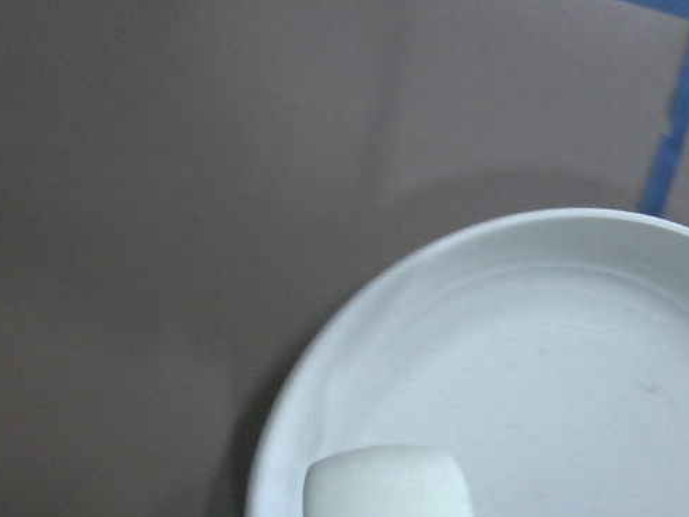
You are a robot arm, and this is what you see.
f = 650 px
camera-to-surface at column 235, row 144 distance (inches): 8.4
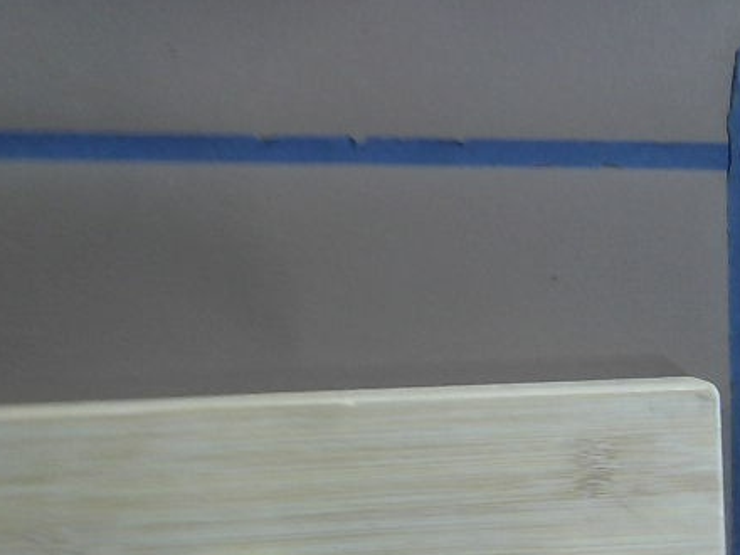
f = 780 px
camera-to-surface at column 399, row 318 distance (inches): 9.9
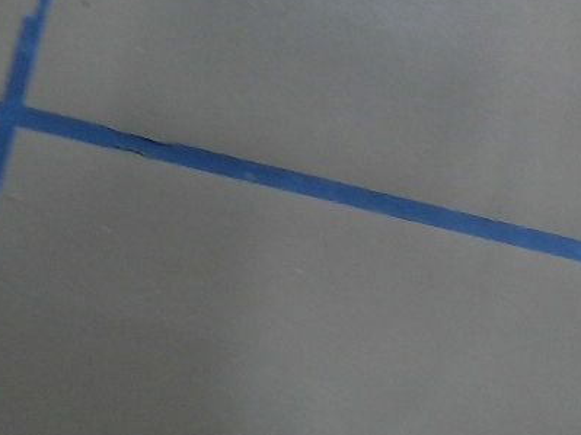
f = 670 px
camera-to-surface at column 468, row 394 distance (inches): 12.7
